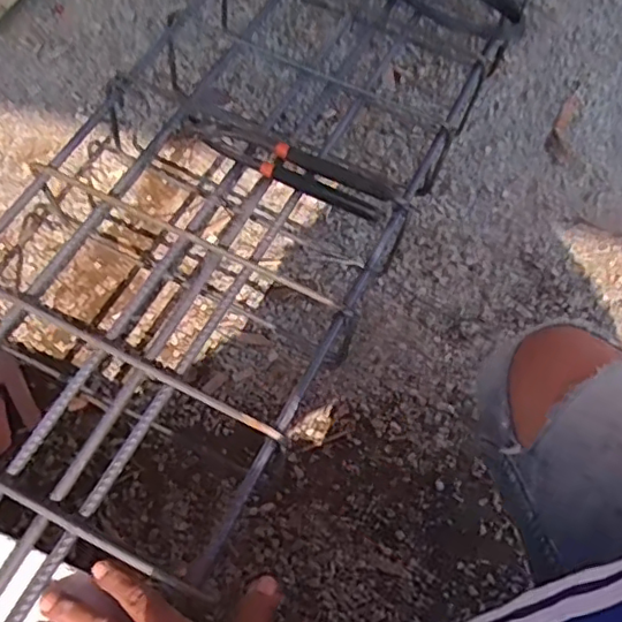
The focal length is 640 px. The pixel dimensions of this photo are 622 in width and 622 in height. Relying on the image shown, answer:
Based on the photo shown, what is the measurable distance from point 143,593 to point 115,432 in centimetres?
29.8

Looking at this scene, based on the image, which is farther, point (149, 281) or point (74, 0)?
point (74, 0)

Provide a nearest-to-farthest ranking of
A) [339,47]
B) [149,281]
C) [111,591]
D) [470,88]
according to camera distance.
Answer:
[111,591] < [470,88] < [149,281] < [339,47]

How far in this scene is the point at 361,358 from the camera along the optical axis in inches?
30.01

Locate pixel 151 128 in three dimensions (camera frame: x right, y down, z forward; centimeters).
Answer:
(-22.4, -25.6, 90.4)

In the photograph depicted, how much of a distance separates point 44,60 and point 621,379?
2.924 feet

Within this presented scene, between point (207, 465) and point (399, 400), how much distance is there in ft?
0.746

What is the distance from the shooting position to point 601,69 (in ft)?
3.267

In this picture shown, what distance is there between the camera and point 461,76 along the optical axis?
96.7 centimetres

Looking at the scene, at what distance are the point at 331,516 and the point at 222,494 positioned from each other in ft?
0.384

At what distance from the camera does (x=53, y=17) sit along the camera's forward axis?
0.987m

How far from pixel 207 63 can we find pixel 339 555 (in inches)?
27.96

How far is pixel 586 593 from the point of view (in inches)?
13.11

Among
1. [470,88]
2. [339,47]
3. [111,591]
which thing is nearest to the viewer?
[111,591]

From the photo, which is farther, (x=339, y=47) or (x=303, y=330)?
(x=339, y=47)

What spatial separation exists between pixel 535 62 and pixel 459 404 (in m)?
0.586

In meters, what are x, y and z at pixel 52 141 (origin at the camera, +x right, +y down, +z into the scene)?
(-0.355, -0.234, 0.886)

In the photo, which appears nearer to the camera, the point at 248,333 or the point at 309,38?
the point at 248,333

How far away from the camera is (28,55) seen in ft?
3.119

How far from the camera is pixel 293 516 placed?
67.8cm

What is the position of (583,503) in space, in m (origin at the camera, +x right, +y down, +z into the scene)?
(0.180, 0.128, 0.426)

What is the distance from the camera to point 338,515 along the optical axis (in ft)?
2.238

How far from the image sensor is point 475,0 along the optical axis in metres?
0.799
